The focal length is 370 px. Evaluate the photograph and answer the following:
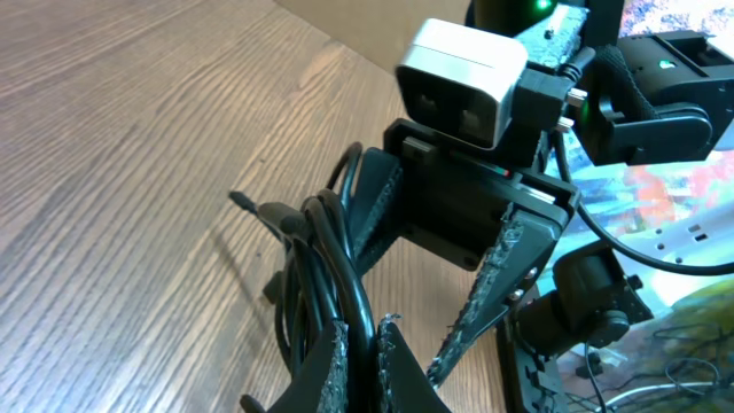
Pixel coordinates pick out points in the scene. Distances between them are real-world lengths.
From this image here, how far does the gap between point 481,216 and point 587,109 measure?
101 millimetres

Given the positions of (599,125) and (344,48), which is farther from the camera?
(344,48)

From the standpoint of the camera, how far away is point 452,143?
18.8 cm

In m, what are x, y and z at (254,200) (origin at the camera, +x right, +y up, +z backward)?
(-0.126, 0.007, -0.412)

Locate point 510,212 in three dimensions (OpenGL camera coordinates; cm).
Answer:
(6.4, -0.3, -16.8)

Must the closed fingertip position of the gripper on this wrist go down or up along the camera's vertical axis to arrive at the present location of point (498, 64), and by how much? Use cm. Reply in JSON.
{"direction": "up", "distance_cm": 8.2}

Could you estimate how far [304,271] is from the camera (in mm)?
113

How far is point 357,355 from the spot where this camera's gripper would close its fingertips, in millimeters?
11

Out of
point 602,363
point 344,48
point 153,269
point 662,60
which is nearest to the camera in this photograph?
point 662,60

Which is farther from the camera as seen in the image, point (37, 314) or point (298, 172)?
point (298, 172)

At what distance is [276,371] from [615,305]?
0.316 metres

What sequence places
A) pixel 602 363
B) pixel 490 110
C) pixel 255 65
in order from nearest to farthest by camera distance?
pixel 490 110, pixel 255 65, pixel 602 363

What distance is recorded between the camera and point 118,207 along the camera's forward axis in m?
0.329

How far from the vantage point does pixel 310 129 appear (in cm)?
54.8

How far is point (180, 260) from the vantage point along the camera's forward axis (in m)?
0.328

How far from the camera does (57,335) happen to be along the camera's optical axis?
0.827 feet

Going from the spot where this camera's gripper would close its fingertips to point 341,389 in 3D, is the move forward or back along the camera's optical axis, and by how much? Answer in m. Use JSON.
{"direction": "back", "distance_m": 0.020}

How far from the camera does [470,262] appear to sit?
0.684 ft

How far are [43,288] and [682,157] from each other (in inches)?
16.70

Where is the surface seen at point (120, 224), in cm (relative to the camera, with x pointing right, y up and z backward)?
(-21.4, -1.5, -32.0)

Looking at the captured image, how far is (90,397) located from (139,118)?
0.920 feet

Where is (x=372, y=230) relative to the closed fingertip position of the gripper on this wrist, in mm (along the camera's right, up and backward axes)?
(3, 22, -87)

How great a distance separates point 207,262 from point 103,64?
0.913ft

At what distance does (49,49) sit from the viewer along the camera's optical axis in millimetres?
399

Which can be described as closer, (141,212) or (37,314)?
(37,314)

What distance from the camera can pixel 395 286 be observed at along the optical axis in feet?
1.433

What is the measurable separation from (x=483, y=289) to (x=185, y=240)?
287 millimetres
